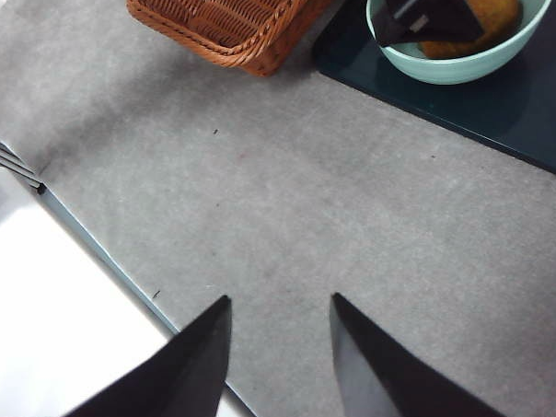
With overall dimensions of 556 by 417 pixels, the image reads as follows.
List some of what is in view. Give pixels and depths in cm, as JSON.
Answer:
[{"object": "golden fruit", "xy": [479, 17], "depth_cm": 28.0}, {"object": "plate", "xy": [520, 110], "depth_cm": 29.8}, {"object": "basket", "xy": [226, 20], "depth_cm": 42.9}]

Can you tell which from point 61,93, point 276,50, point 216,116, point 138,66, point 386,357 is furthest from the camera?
point 61,93

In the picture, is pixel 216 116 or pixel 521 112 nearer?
pixel 521 112

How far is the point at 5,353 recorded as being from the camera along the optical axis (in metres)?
0.386

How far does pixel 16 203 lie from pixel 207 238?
0.247 meters

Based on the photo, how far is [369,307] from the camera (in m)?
0.289

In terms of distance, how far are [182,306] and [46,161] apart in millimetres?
257

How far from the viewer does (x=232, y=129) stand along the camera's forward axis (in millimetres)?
390

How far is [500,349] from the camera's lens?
25.4 centimetres

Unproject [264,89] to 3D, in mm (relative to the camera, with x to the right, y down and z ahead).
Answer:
(-13, -113, 393)

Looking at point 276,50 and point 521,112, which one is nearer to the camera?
point 521,112

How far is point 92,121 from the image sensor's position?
46.3 centimetres

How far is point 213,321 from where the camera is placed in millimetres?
102

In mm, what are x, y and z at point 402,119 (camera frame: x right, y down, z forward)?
(100, -72, 332)

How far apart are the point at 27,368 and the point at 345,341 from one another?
38.0 cm

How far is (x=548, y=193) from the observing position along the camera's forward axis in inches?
10.86

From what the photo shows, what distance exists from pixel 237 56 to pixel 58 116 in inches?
10.72

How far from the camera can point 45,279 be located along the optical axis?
403mm
